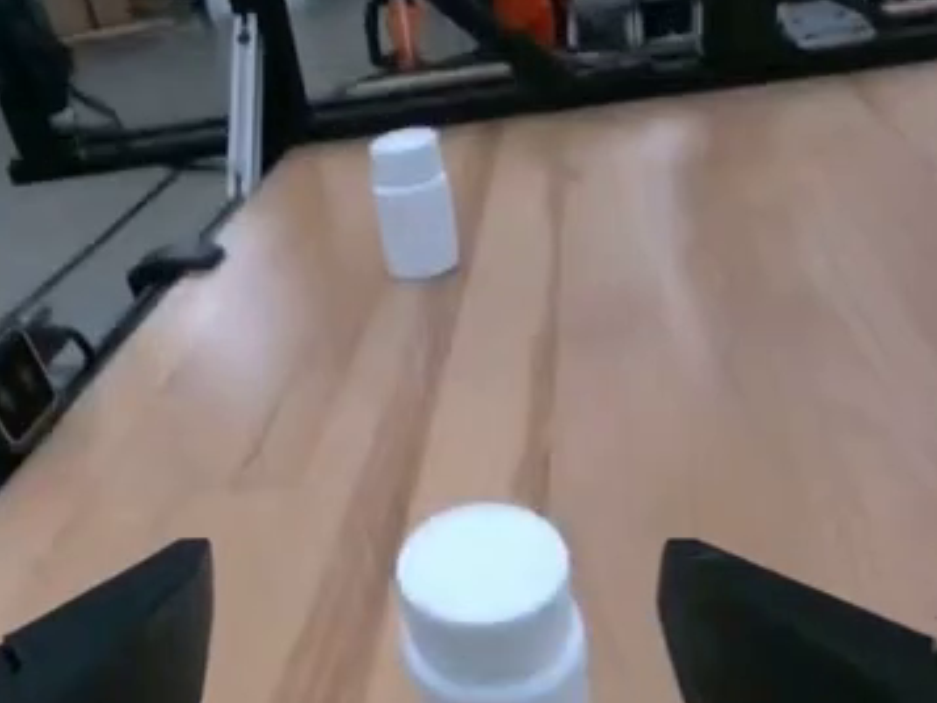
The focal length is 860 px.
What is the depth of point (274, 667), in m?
0.26
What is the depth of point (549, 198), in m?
0.52
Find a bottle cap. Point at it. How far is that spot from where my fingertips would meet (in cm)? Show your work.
Where the fingertips would meet: at (435, 573), depth: about 10.9 cm
Bottle cap: at (489, 615), depth: about 16.6 cm
Ahead = object depth - fingertip depth = 16.6 - 10.9 = 5.7 cm
Right of the fingertips: about 1.6 cm
Down from the fingertips: about 1.8 cm
Distance = sqrt(ahead^2 + right^2 + down^2) = sqrt(5.7^2 + 1.6^2 + 1.8^2) = 6.2 cm
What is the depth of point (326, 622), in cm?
26.8
